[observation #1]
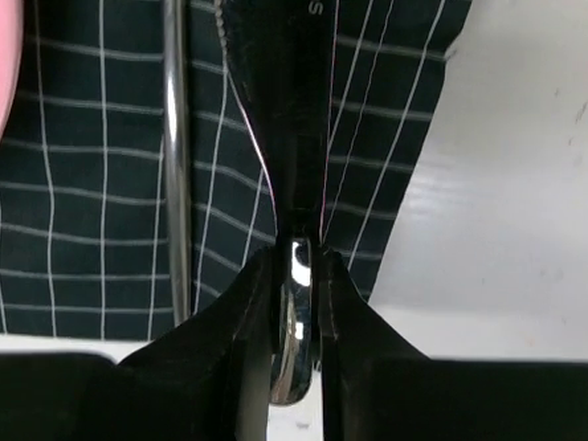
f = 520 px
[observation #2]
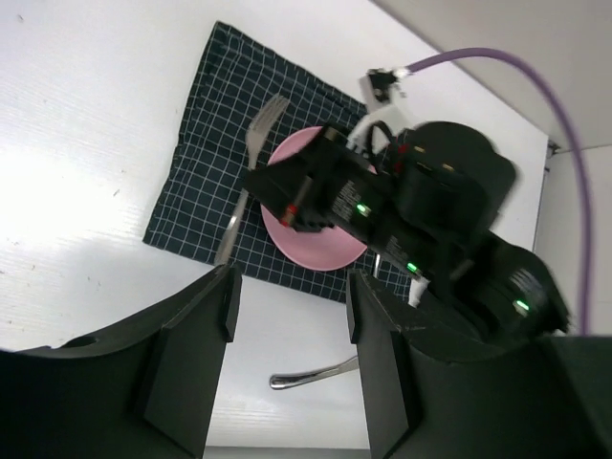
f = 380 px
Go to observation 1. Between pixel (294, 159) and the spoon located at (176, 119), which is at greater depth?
The spoon located at (176, 119)

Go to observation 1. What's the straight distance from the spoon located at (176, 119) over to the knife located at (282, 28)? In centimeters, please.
6 centimeters

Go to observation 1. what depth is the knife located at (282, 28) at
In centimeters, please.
11 centimeters

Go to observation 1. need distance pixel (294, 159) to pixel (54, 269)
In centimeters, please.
11 centimeters

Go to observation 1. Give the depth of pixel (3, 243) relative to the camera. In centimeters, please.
18 centimeters

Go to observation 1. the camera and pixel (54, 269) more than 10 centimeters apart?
Yes

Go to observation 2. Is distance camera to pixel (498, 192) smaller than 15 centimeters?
No

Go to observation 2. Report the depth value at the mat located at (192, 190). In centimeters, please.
45 centimeters

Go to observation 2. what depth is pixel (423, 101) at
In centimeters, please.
66 centimeters

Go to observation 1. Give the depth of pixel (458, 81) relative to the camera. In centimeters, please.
15 centimeters

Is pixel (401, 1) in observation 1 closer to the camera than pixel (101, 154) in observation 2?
Yes

